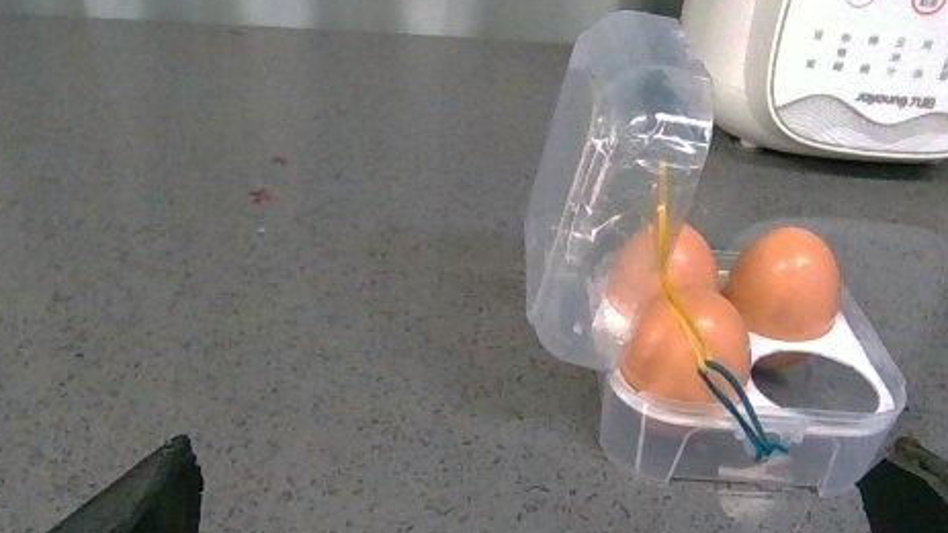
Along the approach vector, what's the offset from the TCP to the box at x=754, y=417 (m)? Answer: 0.120m.
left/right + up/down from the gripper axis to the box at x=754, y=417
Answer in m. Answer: Right 0.081m and down 0.087m.
